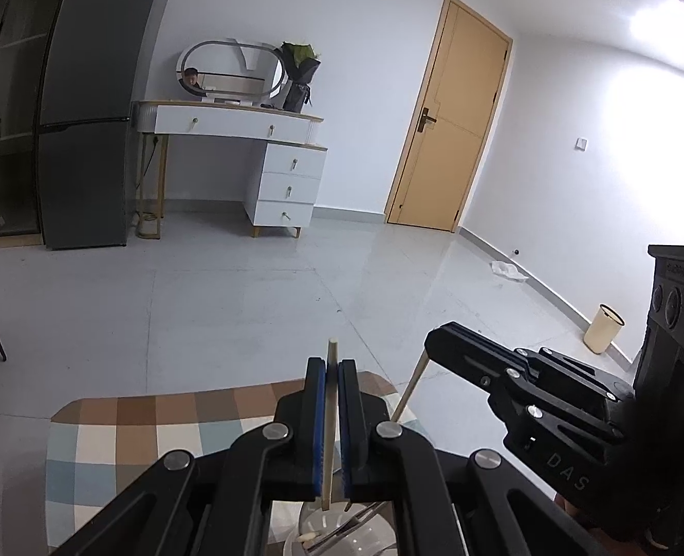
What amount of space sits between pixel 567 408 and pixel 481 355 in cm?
4.9

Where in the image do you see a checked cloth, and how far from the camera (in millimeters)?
(135,435), 317 millimeters

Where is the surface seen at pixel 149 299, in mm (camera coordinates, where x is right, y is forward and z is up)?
(-733, 1049, -77)

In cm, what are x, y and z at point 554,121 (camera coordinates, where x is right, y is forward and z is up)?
(177.7, 196.7, 132.0)

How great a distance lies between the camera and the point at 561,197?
2.035 metres

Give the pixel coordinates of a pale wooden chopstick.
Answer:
[329, 435]

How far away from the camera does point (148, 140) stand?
1446 mm

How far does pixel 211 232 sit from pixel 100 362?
1070 mm

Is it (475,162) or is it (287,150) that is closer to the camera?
(287,150)

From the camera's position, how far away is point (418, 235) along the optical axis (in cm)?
257.6

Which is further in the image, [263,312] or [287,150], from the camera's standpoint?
[287,150]

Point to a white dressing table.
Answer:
[278, 162]

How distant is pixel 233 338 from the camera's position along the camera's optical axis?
39.93 inches

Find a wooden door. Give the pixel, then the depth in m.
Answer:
(454, 116), 2.309 m

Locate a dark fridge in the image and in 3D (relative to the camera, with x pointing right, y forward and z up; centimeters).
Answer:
(94, 111), at (-103.2, 89.2, 72.5)

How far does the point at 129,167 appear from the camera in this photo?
120.9 cm

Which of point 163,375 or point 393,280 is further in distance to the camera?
point 393,280

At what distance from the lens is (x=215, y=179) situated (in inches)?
72.31

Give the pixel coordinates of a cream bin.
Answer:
(604, 328)

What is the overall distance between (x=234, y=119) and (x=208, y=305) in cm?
84.8

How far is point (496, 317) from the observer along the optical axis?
165.1 centimetres

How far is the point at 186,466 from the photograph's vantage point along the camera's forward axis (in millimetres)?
59

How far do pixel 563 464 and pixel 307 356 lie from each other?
1009 millimetres
